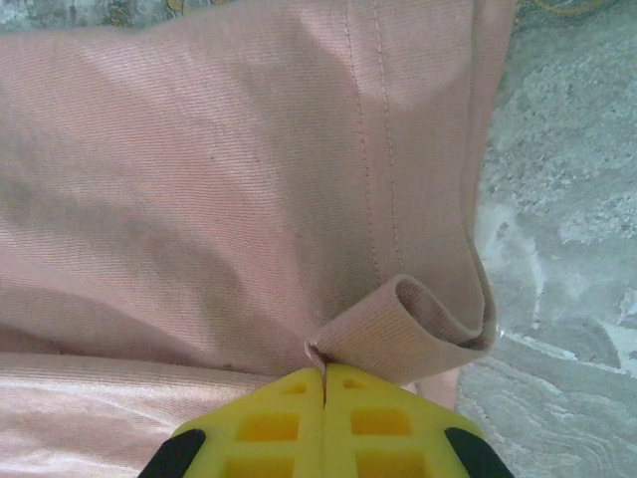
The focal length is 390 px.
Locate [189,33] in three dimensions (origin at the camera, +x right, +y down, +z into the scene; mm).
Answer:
(-32, -51, 95)

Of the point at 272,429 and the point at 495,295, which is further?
the point at 495,295

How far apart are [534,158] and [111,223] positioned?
126mm

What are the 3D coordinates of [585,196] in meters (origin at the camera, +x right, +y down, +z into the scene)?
(0.074, -0.012, 0.108)

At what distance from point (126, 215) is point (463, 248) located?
0.101m

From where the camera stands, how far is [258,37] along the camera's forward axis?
0.093 m

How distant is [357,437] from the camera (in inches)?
2.46

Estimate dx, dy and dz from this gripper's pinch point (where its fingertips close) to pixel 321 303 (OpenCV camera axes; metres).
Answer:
(0.000, -0.017, 0.021)

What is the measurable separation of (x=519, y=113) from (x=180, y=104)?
0.089m

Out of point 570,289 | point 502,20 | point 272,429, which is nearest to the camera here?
point 272,429

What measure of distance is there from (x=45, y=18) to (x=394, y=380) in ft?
0.454

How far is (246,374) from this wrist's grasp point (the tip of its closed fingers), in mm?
40

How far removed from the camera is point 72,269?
12.2 centimetres

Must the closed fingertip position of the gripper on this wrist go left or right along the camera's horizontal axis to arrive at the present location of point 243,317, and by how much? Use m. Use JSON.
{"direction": "left", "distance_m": 0.025}

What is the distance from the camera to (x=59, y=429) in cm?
14.4

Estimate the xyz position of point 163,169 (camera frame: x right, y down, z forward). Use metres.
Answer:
(-0.045, -0.020, 0.112)

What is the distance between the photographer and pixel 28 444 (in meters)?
0.146

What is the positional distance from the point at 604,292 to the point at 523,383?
1.54 inches

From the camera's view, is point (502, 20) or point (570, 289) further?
point (570, 289)

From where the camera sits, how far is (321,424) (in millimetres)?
65

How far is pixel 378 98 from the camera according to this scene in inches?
3.83

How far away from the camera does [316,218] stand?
0.107 metres

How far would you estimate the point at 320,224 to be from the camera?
0.107 meters

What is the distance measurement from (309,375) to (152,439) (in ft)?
0.306

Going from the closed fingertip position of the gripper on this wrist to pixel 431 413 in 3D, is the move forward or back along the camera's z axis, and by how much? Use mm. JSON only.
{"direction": "back", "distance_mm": 25}

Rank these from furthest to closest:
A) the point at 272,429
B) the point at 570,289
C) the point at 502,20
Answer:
the point at 570,289
the point at 502,20
the point at 272,429
